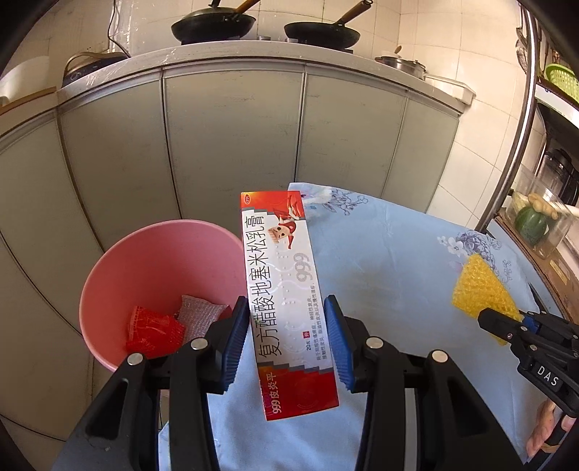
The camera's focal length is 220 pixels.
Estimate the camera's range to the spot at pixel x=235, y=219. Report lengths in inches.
30.6 in.
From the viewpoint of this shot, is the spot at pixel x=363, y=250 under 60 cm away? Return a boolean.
True
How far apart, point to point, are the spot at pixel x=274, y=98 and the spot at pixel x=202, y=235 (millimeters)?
470 mm.
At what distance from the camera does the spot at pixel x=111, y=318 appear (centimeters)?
21.6 cm.
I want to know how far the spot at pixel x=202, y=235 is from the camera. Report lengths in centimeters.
29.5 cm.
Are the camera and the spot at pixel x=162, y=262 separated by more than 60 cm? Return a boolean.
False
